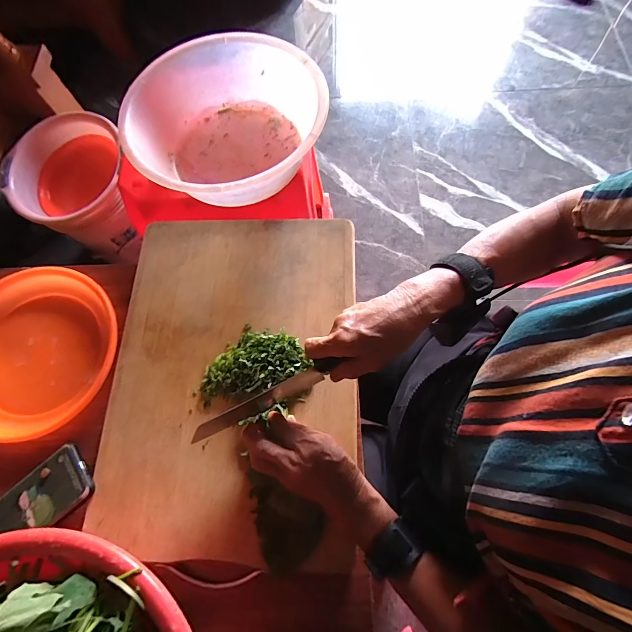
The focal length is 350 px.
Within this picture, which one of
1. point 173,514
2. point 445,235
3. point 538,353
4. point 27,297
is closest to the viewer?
point 538,353

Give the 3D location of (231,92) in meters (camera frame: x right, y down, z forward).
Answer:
(-0.145, -0.381, 0.595)

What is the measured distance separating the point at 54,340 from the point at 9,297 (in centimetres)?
8.7

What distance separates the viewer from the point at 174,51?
1.758ft

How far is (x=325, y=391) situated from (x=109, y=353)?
31.0 centimetres

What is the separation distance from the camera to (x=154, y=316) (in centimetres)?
47.5

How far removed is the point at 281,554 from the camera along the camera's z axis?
0.379 m

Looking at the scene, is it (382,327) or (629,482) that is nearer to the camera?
(629,482)

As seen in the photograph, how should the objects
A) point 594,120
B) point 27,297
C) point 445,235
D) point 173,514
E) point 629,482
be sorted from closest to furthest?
point 629,482 → point 173,514 → point 27,297 → point 445,235 → point 594,120

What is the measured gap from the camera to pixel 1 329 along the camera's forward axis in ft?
1.587

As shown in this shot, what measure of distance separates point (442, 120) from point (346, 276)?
45.50 inches

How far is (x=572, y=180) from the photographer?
1.158m

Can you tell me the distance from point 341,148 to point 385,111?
0.304 m

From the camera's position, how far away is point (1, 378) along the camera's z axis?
0.467m

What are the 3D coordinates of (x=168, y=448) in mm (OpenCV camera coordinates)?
(-179, 161, 425)

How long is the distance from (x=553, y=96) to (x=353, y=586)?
171.9 cm

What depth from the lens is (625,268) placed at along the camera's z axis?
237 mm

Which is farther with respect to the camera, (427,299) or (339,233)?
(339,233)

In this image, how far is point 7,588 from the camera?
0.317 metres

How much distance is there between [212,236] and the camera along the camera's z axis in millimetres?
519

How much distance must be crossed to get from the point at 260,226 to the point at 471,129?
3.790 ft

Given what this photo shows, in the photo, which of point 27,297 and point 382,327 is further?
point 27,297

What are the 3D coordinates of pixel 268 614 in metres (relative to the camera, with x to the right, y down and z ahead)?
(-0.051, 0.320, 0.374)
